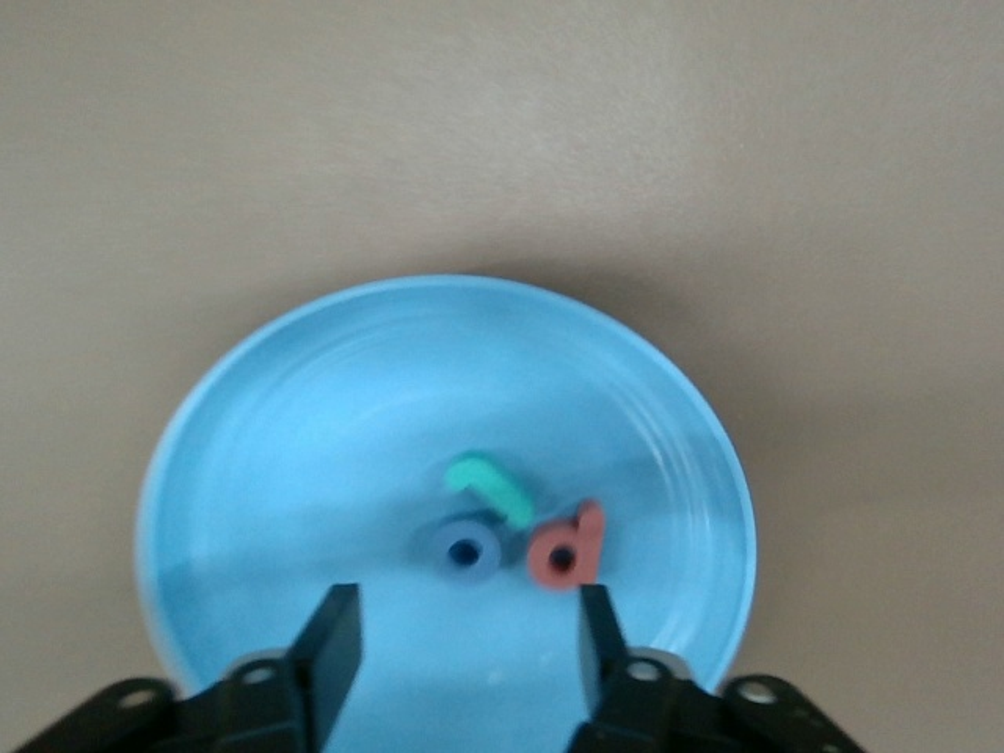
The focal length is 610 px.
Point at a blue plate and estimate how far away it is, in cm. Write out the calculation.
Pixel: (294, 479)
Edge pixels: (141, 514), (750, 514)
Size in pixels = 750 - 141 = 609 px
Physical size ≈ 18.9 cm
Depth = focal length × physical size / size in pixels = 610 × 18.9 / 609 = 18.9 cm
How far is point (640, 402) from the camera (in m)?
0.184
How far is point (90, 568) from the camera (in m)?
0.212
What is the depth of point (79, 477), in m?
0.204
